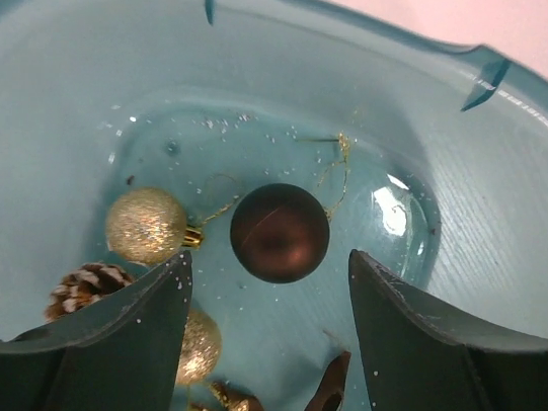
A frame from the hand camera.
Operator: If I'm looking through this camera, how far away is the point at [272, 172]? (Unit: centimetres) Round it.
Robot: ~22 cm.
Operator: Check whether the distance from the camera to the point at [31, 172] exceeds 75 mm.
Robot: Yep.
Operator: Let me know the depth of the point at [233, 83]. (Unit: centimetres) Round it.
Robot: ~19 cm.
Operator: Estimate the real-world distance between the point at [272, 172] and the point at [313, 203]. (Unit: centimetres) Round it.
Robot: ~4 cm.
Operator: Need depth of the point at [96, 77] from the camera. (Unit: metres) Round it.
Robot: ~0.16 m.
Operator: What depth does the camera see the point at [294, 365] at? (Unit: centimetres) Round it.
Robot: ~22 cm.
